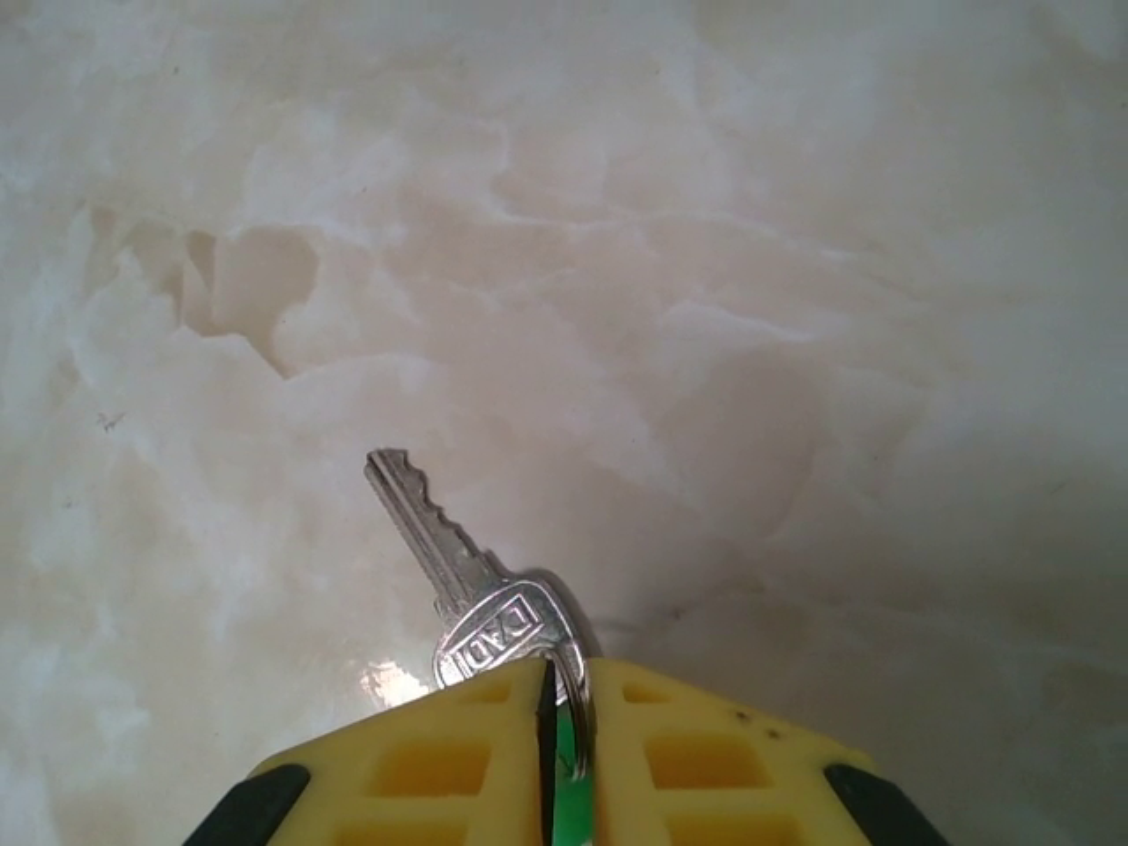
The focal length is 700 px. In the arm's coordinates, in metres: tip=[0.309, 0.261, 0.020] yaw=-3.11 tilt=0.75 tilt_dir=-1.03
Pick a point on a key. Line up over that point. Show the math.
Key: at (503, 637)
Spot straight below the gripper: (592, 682)
Offset right in the picture ~ -0.015 m
Offset up in the picture ~ 0.006 m
Picture right, in the arm's axes = (cos(yaw), sin(yaw)) = (cos(-3.11), sin(-3.11)) = (-1.000, -0.032)
Picture up, in the arm's axes = (-sin(yaw), cos(yaw)) = (0.032, -1.000)
Move = offset right * picture right + offset up * picture up = -0.015 * (-1.000, -0.032) + 0.006 * (0.032, -1.000) = (0.015, -0.006) m
New position = tip + move = (0.309, 0.261) + (0.015, -0.006) = (0.324, 0.255) m
Distance to move = sqrt(0.015**2 + (-0.006)**2) = 0.016 m
Lined up before moving (within 0.02 m)? 0.016 < 0.02, so yes
